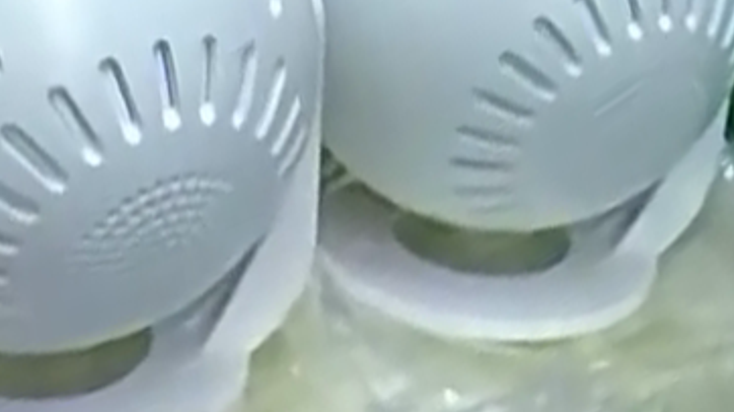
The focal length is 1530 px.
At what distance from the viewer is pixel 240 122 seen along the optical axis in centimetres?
25.9

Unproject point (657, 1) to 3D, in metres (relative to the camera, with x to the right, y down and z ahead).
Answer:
(0.059, -0.042, 0.316)

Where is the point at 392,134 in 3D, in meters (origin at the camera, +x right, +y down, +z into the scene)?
(0.006, -0.016, 0.340)

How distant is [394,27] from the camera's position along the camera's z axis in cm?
32.3

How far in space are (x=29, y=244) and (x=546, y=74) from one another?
0.117m

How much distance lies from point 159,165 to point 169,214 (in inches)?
0.48

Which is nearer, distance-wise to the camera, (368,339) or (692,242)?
(368,339)

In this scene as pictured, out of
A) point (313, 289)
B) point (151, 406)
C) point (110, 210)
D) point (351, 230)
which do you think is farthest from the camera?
point (351, 230)

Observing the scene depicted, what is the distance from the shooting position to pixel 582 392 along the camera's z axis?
30.9cm

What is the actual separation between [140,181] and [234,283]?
0.242 feet

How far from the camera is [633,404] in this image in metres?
0.315

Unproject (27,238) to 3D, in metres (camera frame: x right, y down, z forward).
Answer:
(-0.056, 0.005, 0.247)

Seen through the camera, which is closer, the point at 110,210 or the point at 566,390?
the point at 110,210

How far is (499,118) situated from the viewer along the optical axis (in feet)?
1.029

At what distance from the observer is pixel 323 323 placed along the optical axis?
34.2 centimetres

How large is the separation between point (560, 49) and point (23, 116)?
0.121m

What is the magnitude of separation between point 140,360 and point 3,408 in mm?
30

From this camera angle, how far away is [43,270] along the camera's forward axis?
256 millimetres

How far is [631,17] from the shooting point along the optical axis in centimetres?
31.3

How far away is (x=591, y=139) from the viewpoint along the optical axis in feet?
1.087

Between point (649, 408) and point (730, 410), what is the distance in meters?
0.022

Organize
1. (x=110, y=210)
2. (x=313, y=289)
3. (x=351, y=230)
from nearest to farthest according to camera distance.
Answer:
(x=110, y=210) → (x=313, y=289) → (x=351, y=230)

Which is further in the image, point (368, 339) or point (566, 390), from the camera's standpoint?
point (368, 339)
